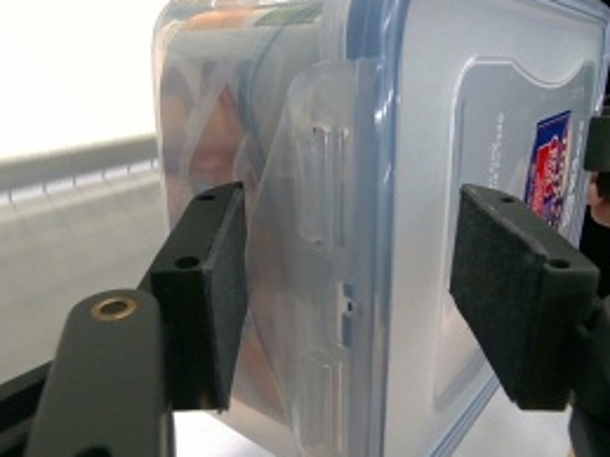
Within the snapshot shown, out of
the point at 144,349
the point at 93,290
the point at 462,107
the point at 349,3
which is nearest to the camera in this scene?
the point at 144,349

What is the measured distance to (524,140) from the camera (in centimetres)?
18.1

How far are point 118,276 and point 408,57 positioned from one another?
336 millimetres

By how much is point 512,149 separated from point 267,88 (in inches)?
3.87

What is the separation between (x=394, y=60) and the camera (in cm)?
9.7

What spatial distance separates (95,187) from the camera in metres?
0.442

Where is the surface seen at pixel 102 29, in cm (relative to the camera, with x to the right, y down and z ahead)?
(-18.6, -18.3, 47.7)

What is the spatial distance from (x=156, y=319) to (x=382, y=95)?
57 mm

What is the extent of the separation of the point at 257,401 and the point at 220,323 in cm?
7.3

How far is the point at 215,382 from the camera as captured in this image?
0.278 ft

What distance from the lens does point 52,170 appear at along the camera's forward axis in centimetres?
43.6

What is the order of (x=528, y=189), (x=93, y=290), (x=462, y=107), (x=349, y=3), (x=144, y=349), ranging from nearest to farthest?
(x=144, y=349)
(x=349, y=3)
(x=462, y=107)
(x=528, y=189)
(x=93, y=290)

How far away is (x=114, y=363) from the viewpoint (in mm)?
64

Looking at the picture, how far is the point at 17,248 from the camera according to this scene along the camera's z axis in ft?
1.204

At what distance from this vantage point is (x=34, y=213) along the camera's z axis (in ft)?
1.295

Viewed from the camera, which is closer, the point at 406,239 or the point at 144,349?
the point at 144,349

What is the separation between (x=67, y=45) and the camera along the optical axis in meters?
0.455

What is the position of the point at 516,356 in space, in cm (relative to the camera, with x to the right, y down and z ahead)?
(3.6, 2.2, 8.6)

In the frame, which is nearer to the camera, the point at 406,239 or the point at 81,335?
the point at 81,335

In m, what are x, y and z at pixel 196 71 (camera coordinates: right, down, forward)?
(-0.029, -0.042, 0.139)

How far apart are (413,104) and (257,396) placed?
0.094m

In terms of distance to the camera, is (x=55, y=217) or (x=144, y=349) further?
(x=55, y=217)

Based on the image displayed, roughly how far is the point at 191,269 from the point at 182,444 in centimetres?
28.7
